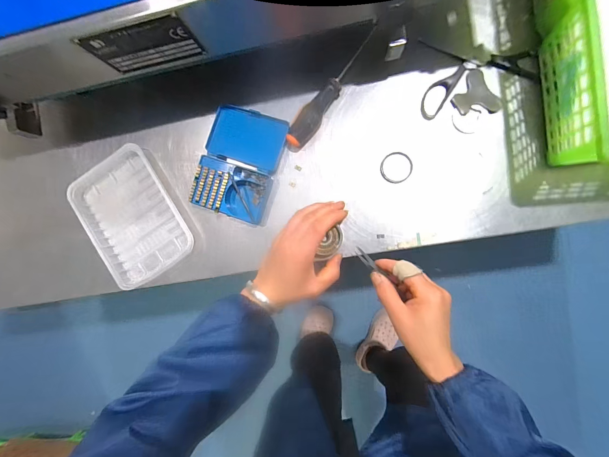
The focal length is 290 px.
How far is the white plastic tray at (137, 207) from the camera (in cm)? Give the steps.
Edges: (98, 163), (162, 273)
Real size across the view: about 18.6 cm
Size in the image = sqrt((162 - 98)^2 + (273 - 163)^2) = 127 px
Depth = focal length * real size / size in the image = 290 * 18.6 / 127 = 42.5 cm
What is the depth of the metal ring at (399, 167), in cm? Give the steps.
Edges: (379, 167), (413, 167)
Real size across the view: about 4.5 cm
Size in the image = 413 - 379 = 34 px
Depth = focal length * real size / size in the image = 290 * 4.5 / 34 = 38.4 cm
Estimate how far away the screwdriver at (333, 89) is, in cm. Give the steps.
Edges: (376, 24), (291, 151)
Real size across the view: about 20.3 cm
Size in the image = sqrt((376 - 291)^2 + (151 - 24)^2) = 153 px
Depth = focal length * real size / size in the image = 290 * 20.3 / 153 = 38.5 cm
